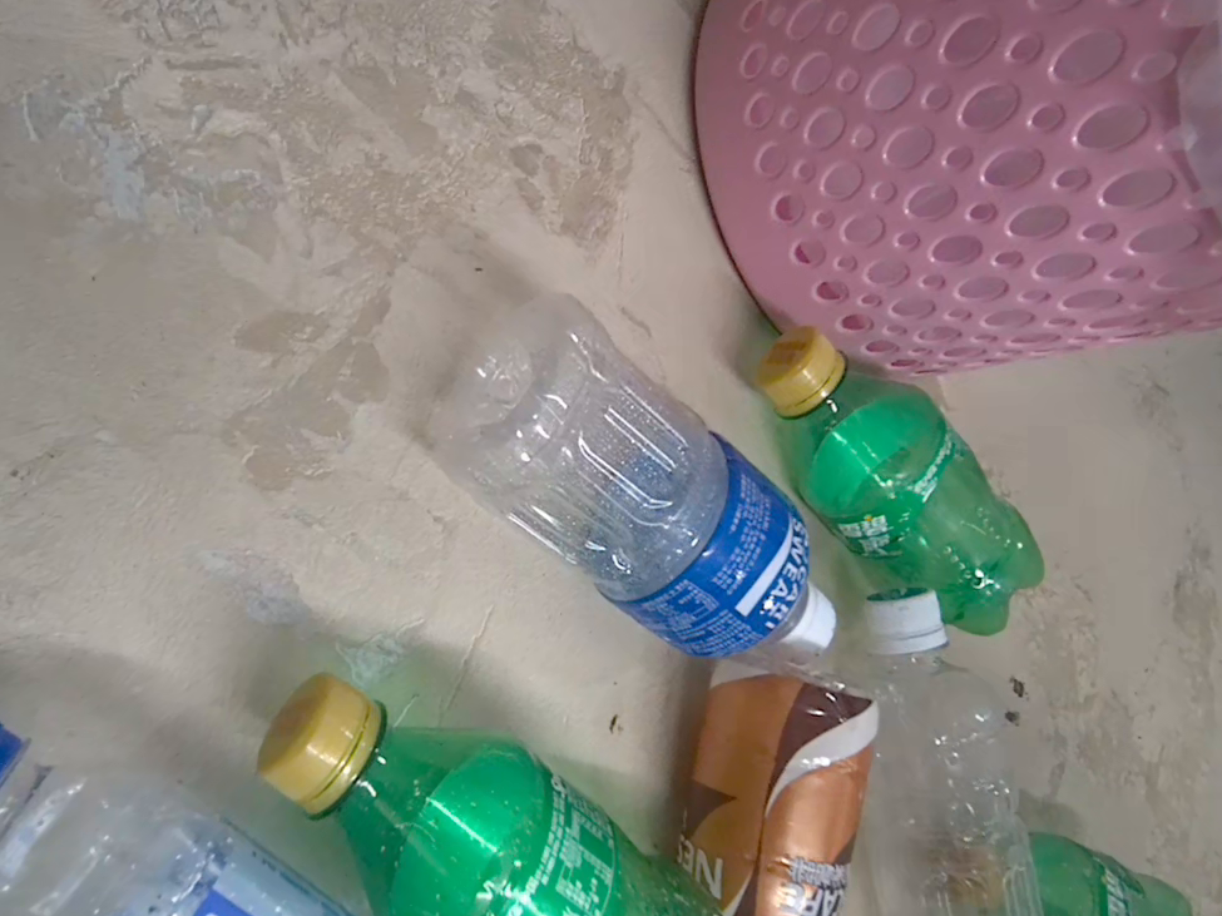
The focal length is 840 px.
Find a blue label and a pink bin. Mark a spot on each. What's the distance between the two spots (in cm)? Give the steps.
Blue label: at (735, 594), depth ≈ 26.6 cm
Pink bin: at (943, 40), depth ≈ 25.9 cm
Offset in the image plane ≈ 17.2 cm
Depth offset = 26.6 − 25.9 = 0.7 cm
Straight-line distance = √(offset in the image plane² + depth offset²) = √(17.2² + 0.7²) = 17.2 cm
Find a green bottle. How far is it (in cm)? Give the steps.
Pixel: (885, 469)
Edges: (768, 352), (1012, 595)
Apparent size = √((1012 − 768)² + (595 − 352)²) = 344 px
Actual size ≈ 14.8 cm
Distance from the camera = focal length × actual size / apparent size = 840 × 14.8 / 344 = 36.1 cm
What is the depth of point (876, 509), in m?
0.340
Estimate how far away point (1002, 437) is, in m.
0.478
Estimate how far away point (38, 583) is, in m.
0.212
